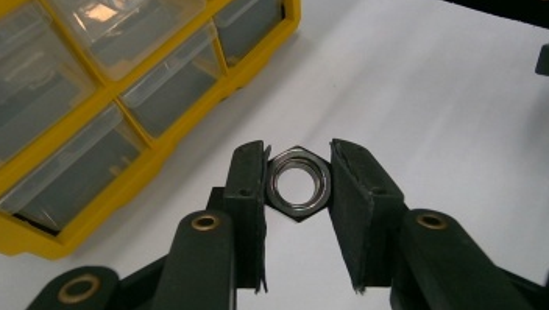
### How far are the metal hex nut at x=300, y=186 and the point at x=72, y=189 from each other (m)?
It's about 0.212 m.

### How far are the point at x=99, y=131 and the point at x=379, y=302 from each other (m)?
It's about 0.272 m.

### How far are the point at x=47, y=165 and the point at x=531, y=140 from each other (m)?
It's about 0.440 m.

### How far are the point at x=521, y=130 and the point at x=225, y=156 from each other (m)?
It's about 0.305 m.

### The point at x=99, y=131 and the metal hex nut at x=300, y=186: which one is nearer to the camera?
It's the point at x=99, y=131.

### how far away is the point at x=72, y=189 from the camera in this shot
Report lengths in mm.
Its depth is about 298 mm.

